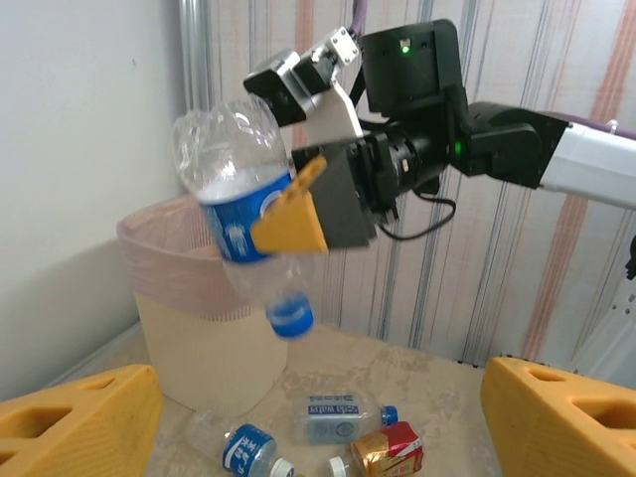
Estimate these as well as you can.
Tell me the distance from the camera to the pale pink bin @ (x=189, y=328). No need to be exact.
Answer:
540 mm.
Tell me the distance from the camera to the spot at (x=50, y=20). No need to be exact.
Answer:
619 mm.
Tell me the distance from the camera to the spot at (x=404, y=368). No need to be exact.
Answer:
751 mm.
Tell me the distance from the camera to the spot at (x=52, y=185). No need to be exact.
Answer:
677 mm.
